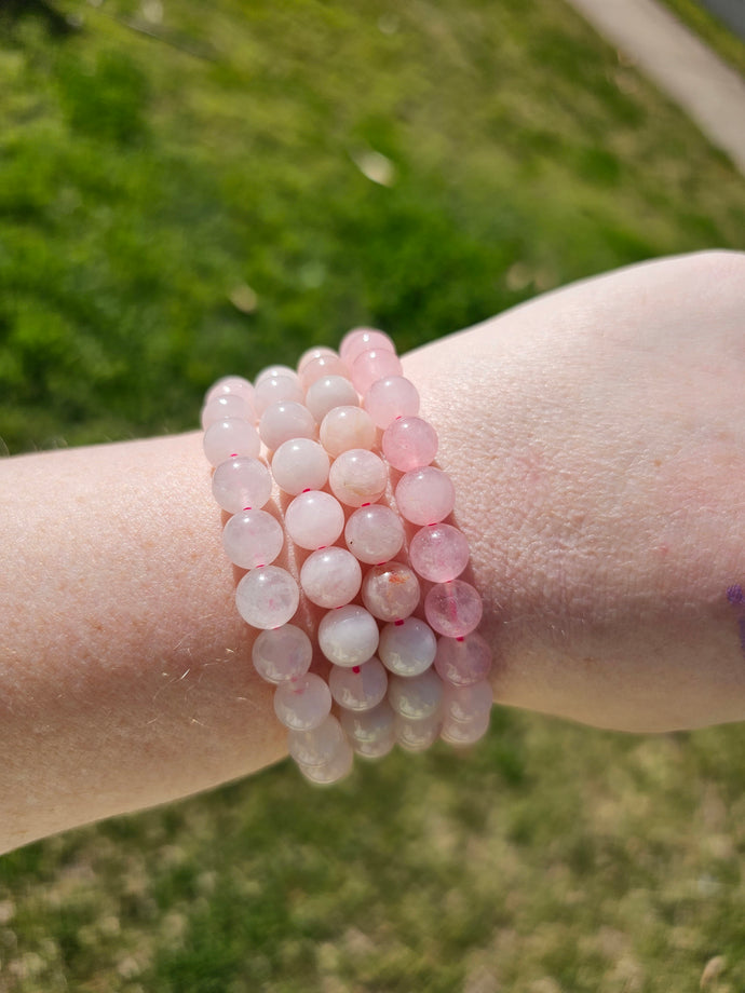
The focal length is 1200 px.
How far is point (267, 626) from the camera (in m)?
0.184
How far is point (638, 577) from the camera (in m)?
0.195
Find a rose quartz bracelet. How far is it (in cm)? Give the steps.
Pixel: (351, 555)
Endpoints: (302, 357), (403, 746)
Size in the image = √((403 - 302)² + (746 - 357)²) = 402 px
Physical size ≈ 6.4 cm
Depth = focal length · physical size / size in the image = 1200 · 6.4 / 402 = 19.1 cm
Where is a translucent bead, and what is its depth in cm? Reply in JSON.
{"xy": [267, 597], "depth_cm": 18.3}
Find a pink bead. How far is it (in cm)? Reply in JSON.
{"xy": [425, 495], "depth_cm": 19.1}
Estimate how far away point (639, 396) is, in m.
0.206
